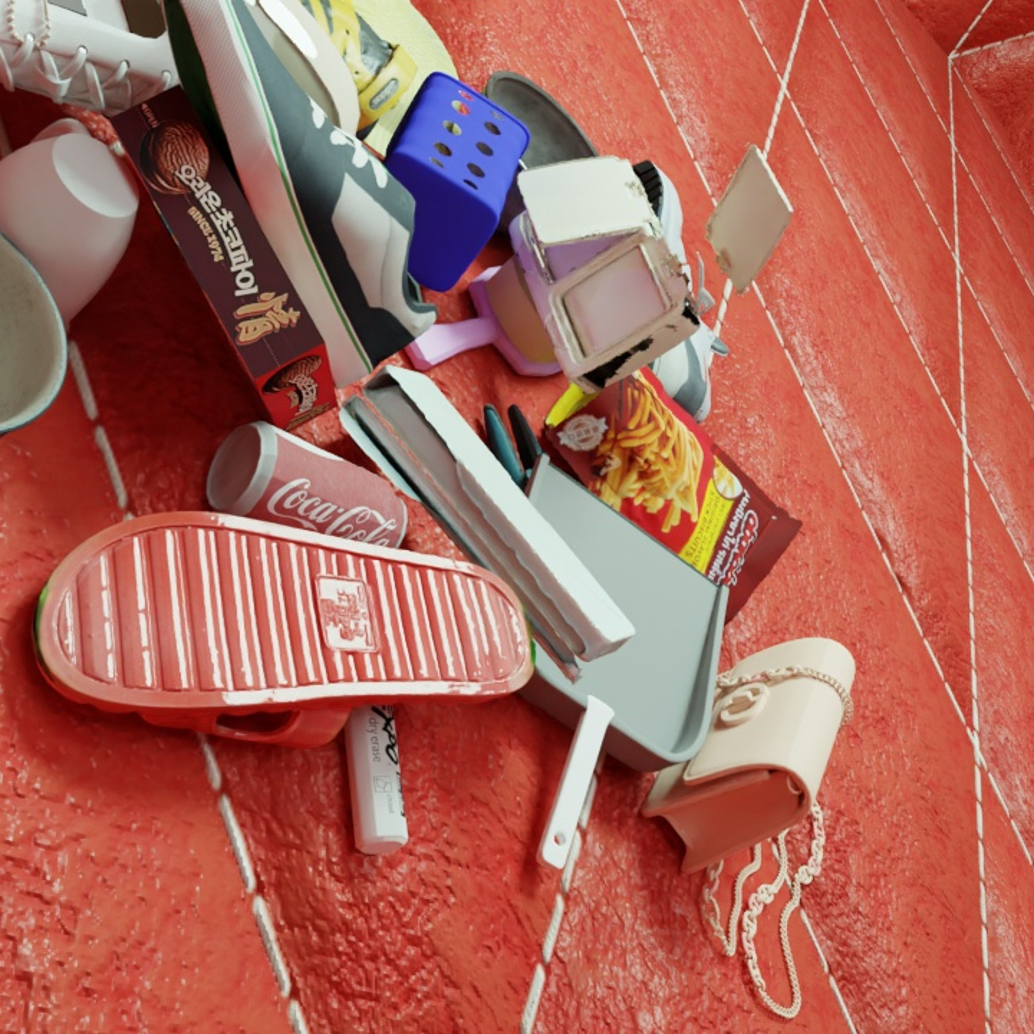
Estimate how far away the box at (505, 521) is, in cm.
72.2
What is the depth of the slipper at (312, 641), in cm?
61.8
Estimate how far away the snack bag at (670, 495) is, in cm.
95.9
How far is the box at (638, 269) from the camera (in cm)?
85.0
